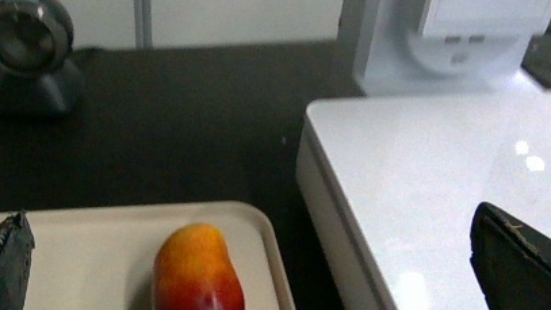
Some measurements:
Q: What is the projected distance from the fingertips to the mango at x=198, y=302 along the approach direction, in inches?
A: 5.8in.
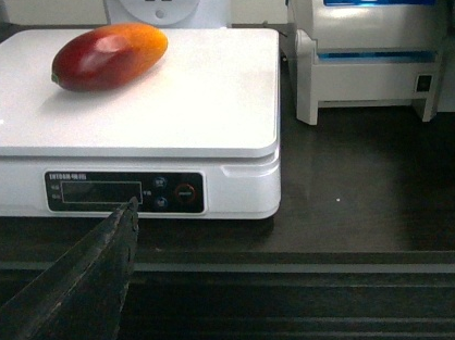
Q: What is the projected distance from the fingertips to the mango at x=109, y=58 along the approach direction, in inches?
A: 11.7in.
